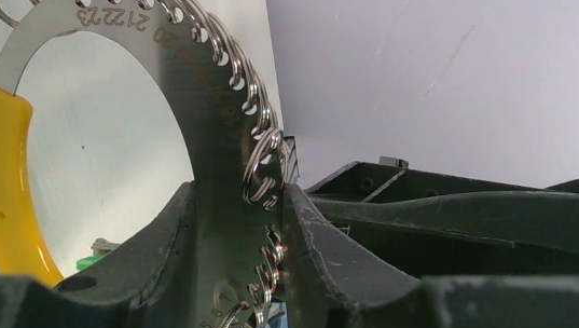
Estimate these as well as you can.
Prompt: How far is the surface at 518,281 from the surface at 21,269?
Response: 6.2 inches

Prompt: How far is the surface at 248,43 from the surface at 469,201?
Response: 17.0 inches

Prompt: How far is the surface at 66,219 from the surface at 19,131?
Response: 2.9 inches

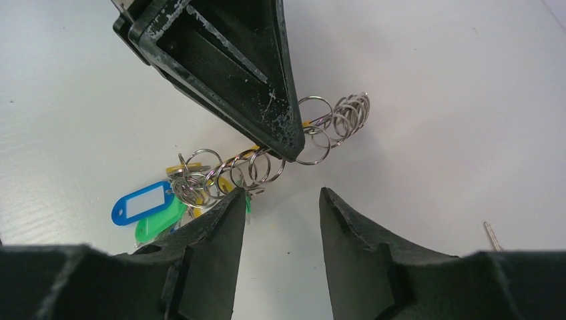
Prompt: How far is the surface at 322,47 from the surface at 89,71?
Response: 8.3 inches

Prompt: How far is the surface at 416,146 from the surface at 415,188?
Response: 1.8 inches

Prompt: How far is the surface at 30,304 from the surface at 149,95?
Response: 9.1 inches

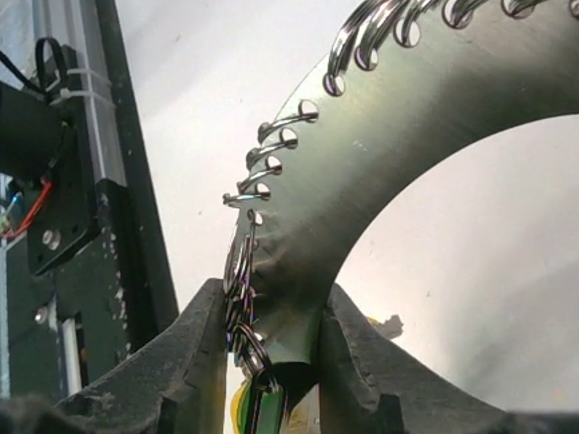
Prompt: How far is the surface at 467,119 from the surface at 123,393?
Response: 2.7 inches

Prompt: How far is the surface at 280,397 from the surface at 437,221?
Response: 5.7 inches

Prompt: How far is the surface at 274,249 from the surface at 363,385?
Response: 1.8 inches

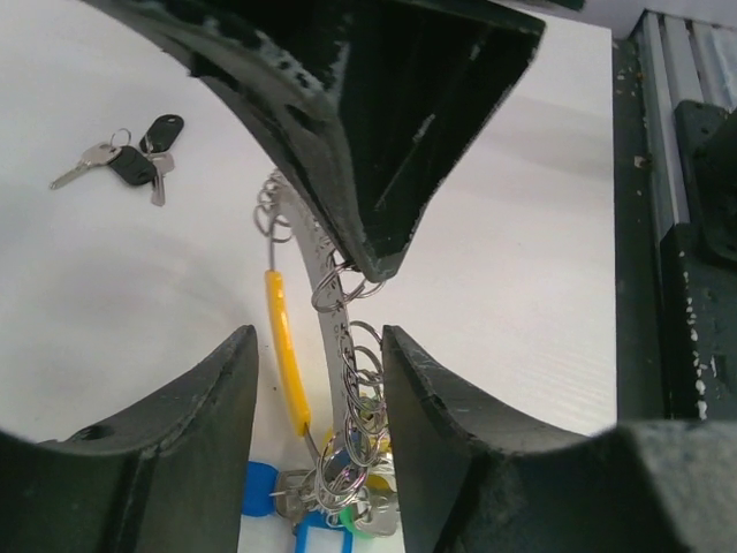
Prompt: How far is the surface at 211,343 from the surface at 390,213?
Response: 6.0 inches

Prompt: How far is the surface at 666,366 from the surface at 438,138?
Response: 9.4 inches

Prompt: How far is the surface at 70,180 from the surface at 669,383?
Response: 15.1 inches

